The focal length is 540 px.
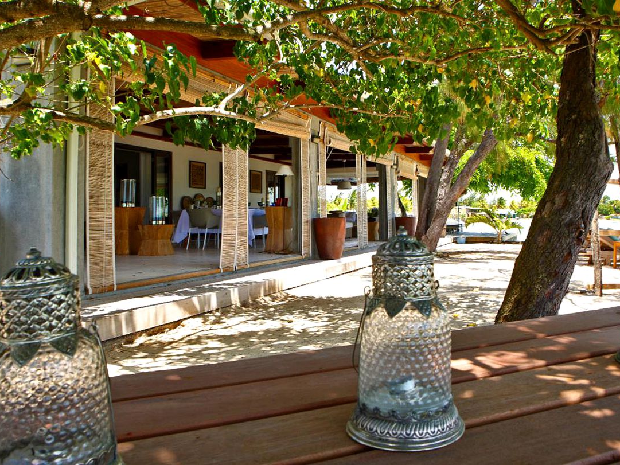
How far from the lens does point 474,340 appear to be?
4.99ft

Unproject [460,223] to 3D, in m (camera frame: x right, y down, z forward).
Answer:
(5.89, -0.36, 21.60)

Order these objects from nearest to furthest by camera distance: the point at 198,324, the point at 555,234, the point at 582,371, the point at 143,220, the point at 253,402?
the point at 253,402
the point at 582,371
the point at 555,234
the point at 198,324
the point at 143,220

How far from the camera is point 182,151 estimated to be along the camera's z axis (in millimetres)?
11633

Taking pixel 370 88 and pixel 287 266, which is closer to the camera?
pixel 370 88

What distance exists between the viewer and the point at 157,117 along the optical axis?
9.99 feet

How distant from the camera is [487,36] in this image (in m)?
3.26

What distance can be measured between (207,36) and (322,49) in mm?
3264

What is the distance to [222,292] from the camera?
5.49m

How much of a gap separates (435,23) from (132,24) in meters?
2.57

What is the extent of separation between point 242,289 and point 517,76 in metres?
3.37

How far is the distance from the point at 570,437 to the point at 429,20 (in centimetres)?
304

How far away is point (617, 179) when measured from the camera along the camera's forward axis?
23.9 feet

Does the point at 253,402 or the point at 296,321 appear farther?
the point at 296,321

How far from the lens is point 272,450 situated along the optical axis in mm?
814

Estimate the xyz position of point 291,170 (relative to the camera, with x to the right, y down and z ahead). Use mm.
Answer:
(-332, -1063, 9239)

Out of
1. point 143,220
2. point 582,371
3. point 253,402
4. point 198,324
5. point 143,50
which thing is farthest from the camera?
point 143,220

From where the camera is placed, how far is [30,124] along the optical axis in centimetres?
252

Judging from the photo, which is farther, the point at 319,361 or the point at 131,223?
the point at 131,223

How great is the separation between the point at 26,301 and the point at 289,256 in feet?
26.7

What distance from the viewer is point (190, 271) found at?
21.0 feet

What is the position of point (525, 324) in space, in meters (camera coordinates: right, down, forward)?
(0.68, 0.29, 1.75)

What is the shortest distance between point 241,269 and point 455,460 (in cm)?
649
